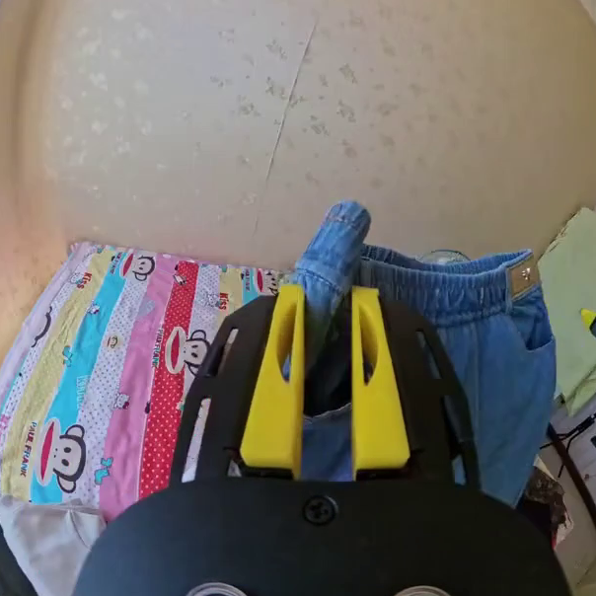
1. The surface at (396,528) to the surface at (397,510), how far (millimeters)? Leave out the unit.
4
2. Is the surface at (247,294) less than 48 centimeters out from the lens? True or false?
False.
